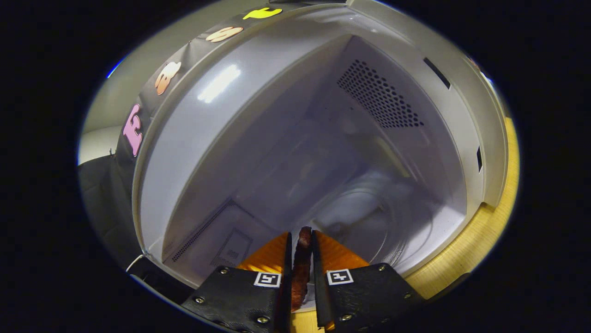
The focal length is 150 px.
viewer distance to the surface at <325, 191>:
30 centimetres
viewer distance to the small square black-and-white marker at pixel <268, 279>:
6 centimetres
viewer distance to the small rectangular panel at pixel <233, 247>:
20 centimetres
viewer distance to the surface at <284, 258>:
9 centimetres
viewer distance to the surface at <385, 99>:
10 centimetres
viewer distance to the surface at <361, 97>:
12 centimetres
